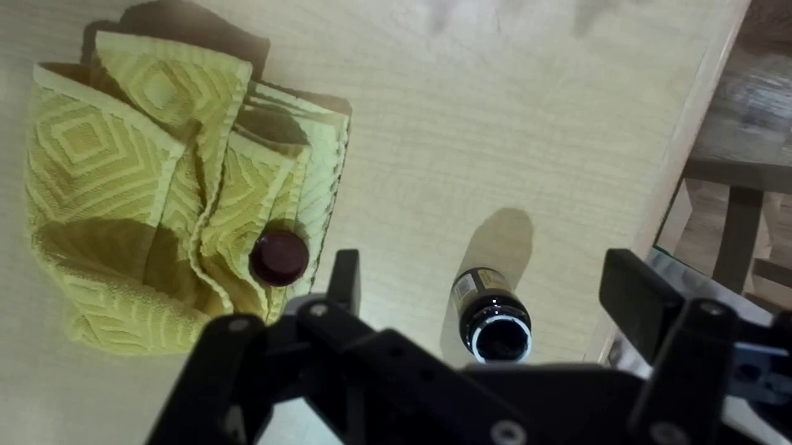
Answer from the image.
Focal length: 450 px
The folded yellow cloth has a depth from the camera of 29.6 cm.
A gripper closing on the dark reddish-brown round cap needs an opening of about 4.1 cm.
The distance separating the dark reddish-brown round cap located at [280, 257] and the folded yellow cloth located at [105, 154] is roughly 13.1 cm.
